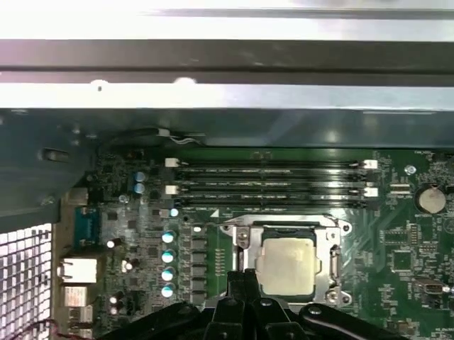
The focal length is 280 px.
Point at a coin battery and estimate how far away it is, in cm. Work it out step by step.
Position in the image: (428, 200)
Edge pixels: (416, 200), (446, 200)
Span in the image = 446 − 416 = 30 px
Real span ≈ 2.3 cm
Depth = focal length × real span / span in the image = 280 × 2.3 / 30 = 21.5 cm
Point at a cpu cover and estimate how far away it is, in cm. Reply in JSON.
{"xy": [335, 259], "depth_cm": 21.4}
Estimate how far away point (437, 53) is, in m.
0.07
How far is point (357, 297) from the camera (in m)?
0.22
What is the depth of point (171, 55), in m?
0.07
